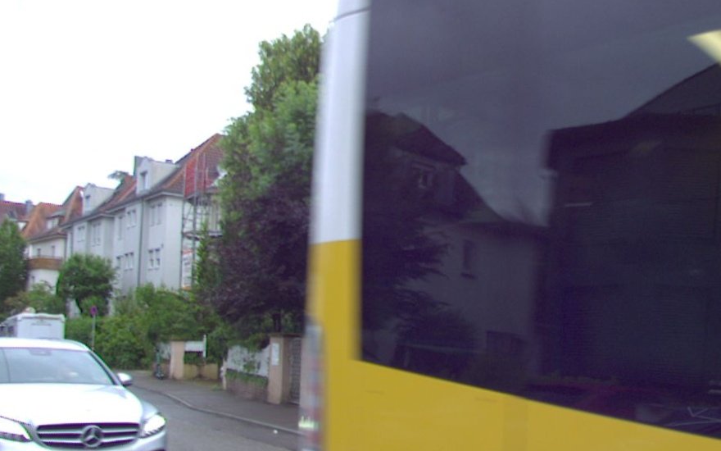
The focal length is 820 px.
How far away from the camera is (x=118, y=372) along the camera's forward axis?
9510mm

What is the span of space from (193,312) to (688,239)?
1303 inches

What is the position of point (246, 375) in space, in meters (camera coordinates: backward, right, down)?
(-24.16, -3.34, 4.32)

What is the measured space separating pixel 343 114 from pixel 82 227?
2662 inches

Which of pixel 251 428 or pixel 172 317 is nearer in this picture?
pixel 251 428

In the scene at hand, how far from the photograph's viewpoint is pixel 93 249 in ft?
214

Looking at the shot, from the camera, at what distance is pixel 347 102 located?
3239 millimetres

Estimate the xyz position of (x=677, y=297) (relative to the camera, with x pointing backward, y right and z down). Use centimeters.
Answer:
(-228, 92, 20)

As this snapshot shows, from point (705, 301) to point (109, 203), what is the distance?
6193 cm

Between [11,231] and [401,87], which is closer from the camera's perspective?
[401,87]

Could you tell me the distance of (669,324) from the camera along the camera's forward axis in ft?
7.41

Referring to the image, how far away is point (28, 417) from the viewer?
7.53 m

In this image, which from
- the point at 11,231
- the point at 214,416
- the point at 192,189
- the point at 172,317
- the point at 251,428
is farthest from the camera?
the point at 11,231

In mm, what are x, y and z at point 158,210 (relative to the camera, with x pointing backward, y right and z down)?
(-54028, -12777, -872)

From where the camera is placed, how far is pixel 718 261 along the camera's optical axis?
2.27 meters

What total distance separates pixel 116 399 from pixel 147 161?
50508 mm

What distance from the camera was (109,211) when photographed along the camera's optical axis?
63373 millimetres

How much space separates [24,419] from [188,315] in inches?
1059

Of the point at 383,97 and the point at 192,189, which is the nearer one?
the point at 383,97

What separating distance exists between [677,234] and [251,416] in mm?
15461

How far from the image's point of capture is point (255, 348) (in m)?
23.7

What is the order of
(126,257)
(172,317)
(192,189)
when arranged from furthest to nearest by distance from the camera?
1. (126,257)
2. (192,189)
3. (172,317)

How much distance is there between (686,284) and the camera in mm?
2371
